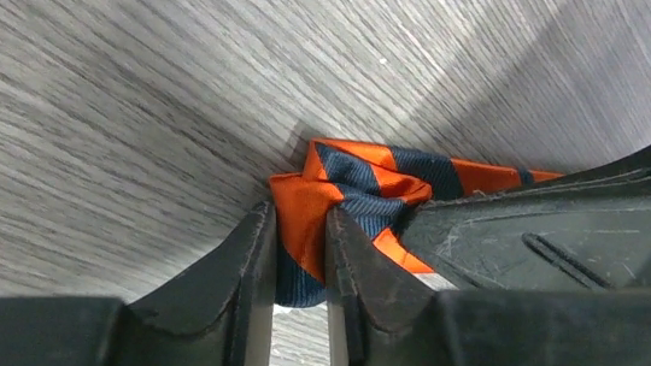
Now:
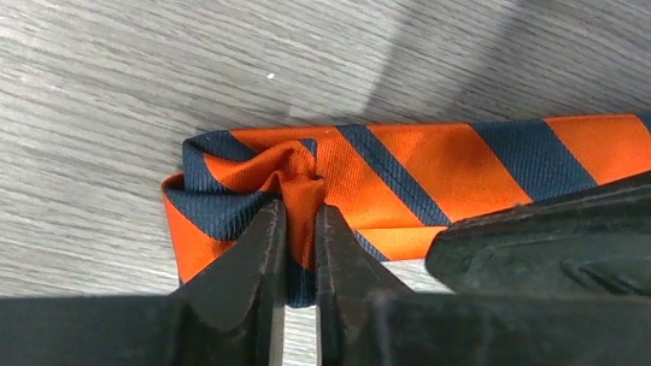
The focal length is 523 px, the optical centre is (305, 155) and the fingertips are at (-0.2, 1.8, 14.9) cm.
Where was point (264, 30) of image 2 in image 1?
[395, 15]
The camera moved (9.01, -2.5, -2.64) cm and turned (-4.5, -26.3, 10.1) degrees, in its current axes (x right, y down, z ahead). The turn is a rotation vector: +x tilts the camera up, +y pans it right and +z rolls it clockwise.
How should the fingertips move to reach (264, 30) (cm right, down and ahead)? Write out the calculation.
Match in image 1: (395, 15)
Lens distortion: small
Without the rotation = (395, 15) rotated by (4.5, 26.3, -10.1) degrees = (652, -107)
Shift in x = 652 - 264 = 388 px
Pixels from centre = 652 - 305 = 347 px
Depth = (focal length * move right - pixels from centre * move ahead) / shift = (523 * 9.01 - 347 * (-2.64)) / 388 = (4712.23 - (-916.08)) / 388 = 5628.31 / 388 = 14.5 cm
Right of the camera = (x - centre x) * depth / focal length = (264 - 305) * 14.5 / 523 = -1.1 cm
Down from the camera = (y - centre y) * depth / focal length = (30 - 155) * 14.5 / 523 = -3.5 cm
From the fingertips = (right, down, depth) - fingertips = (-1.1, -3.5, 14.5) - (-0.2, 1.8, 14.9) = (-0.9, -5.3, -0.4) cm
Is that point where the fingertips would close? no
